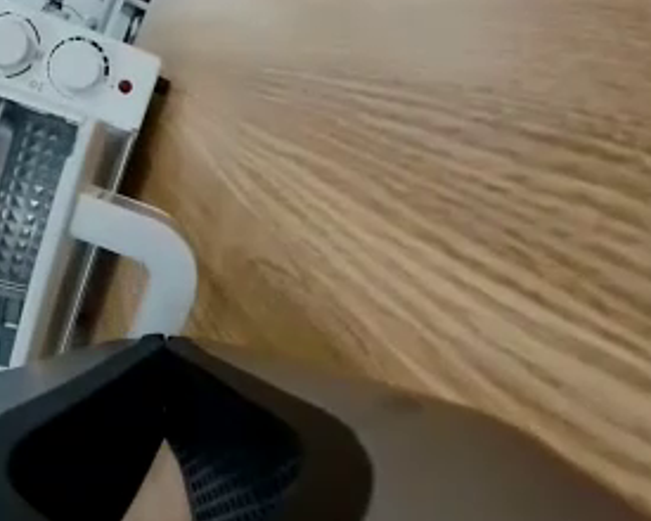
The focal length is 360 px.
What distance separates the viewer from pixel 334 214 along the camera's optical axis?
14.6 cm

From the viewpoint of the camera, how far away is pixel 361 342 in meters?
0.132

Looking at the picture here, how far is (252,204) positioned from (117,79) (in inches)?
7.20

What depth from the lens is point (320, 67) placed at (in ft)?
0.534

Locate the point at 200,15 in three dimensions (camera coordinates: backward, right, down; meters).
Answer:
(-0.286, -0.108, -0.242)

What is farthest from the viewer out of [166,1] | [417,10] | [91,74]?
[166,1]

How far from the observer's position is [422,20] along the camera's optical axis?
0.124 m

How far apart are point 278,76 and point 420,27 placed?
0.291 ft

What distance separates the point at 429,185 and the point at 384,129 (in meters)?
0.029

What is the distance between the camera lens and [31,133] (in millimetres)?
218

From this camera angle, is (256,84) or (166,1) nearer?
(256,84)

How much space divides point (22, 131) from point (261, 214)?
233mm

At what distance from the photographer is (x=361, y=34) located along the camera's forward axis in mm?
147

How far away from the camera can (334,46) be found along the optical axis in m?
0.157

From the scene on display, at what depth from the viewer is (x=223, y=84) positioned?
8.94 inches

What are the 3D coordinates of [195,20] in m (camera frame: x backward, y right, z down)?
(-0.293, -0.116, -0.243)

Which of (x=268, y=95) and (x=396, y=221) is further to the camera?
(x=268, y=95)
